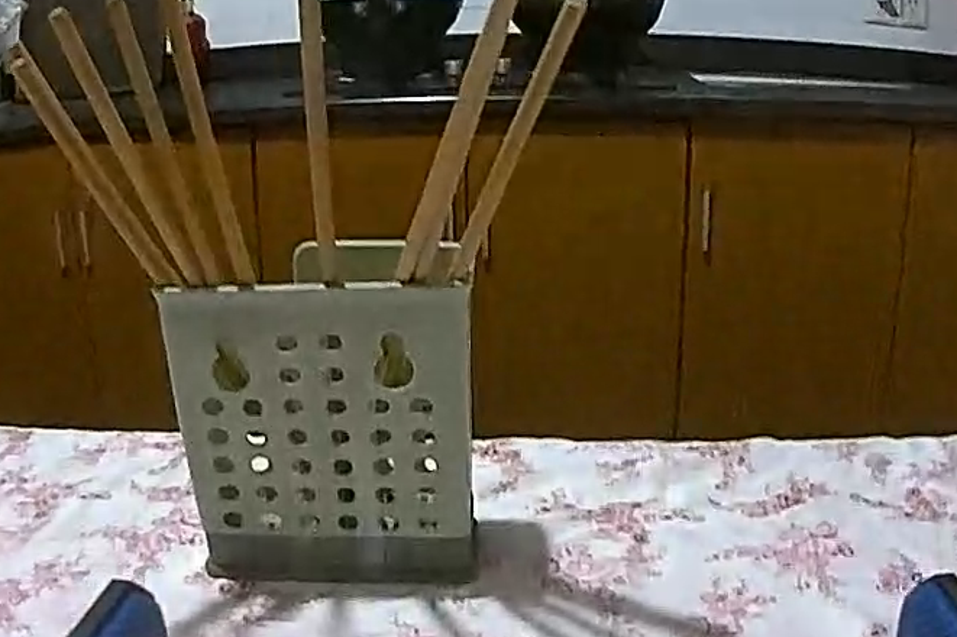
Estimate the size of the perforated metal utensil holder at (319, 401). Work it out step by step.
True span ≈ 15.8 cm
Edge pixels: (311, 243), (320, 580)
Apparent span = sqrt((320 - 311)^2 + (580 - 243)^2) = 337 px
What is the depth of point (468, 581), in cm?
40.2
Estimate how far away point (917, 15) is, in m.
1.936
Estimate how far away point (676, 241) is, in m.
1.552
